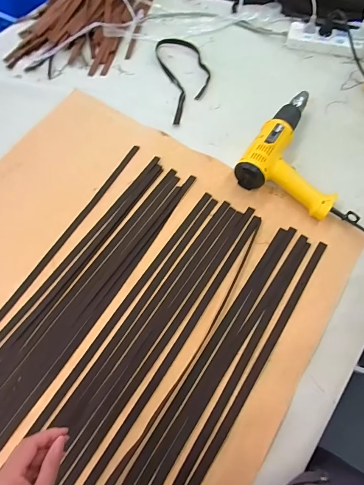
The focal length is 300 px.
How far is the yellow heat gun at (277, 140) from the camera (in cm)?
65.1
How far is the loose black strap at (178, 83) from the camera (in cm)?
80.4
